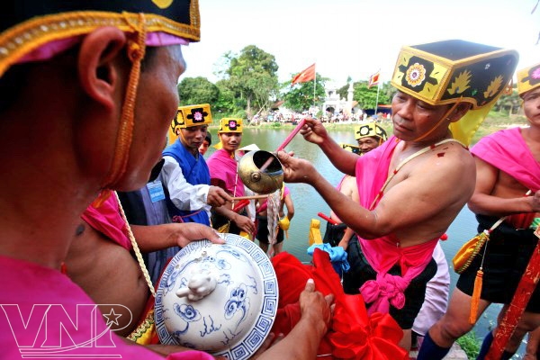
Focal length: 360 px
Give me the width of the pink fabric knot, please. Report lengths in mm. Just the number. 140
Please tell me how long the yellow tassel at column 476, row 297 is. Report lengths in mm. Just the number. 198
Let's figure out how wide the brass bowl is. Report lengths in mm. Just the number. 138
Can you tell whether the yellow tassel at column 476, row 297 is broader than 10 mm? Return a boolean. true
